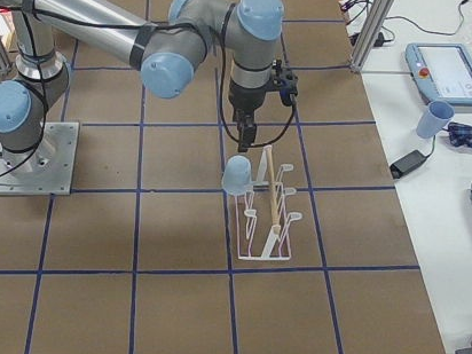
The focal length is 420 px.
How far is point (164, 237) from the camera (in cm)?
111.5
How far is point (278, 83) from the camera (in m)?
0.827
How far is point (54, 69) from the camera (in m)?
1.066
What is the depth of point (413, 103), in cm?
144.3
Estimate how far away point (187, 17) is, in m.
0.699
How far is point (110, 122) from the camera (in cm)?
130.9
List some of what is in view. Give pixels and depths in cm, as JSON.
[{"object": "blue cup on desk", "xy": [437, 113], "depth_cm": 131.0}]
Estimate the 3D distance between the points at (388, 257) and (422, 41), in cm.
96.8
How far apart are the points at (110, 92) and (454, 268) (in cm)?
113.1
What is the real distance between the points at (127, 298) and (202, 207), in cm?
31.7
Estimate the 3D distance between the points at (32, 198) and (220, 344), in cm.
63.9
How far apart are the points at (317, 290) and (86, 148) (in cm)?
75.8
